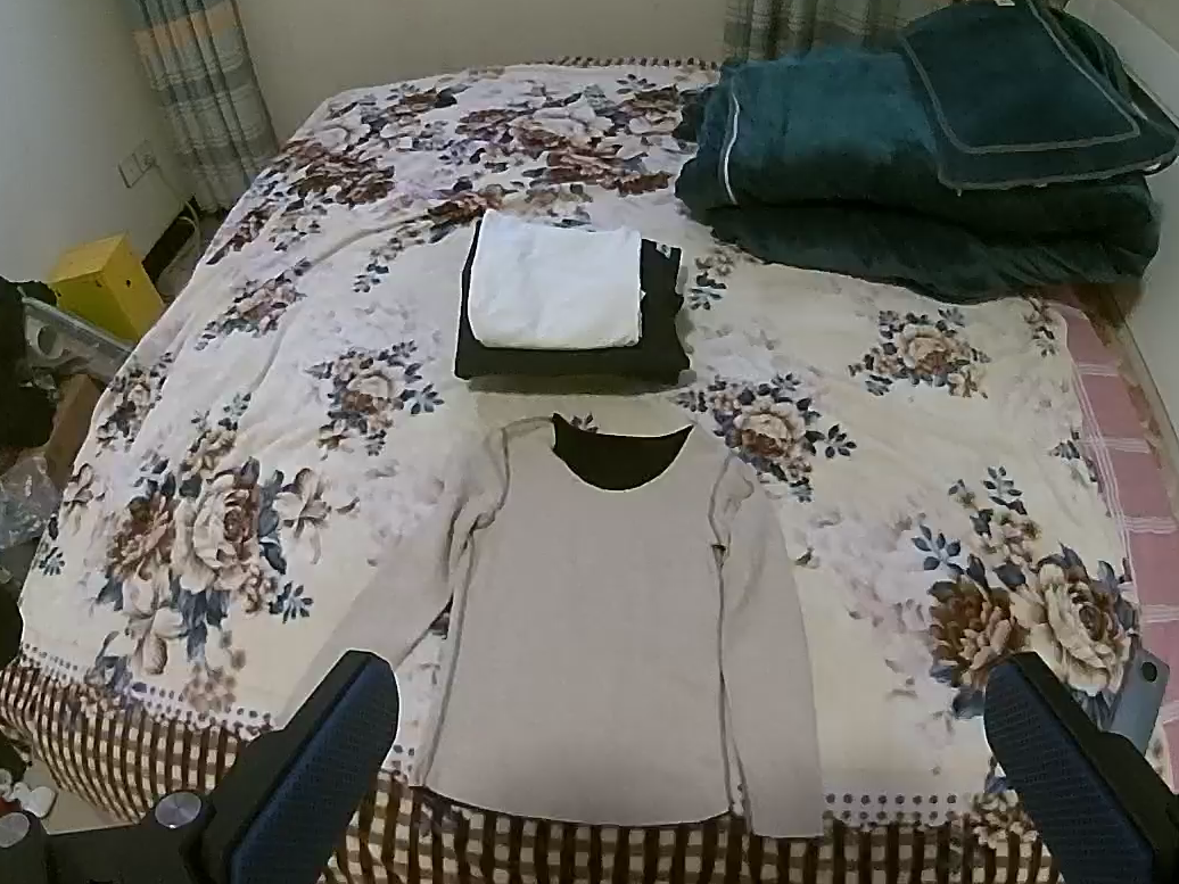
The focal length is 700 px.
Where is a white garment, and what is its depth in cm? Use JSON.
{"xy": [541, 286], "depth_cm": 79.3}
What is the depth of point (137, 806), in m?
0.511
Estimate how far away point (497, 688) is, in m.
0.611
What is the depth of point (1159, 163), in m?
0.742
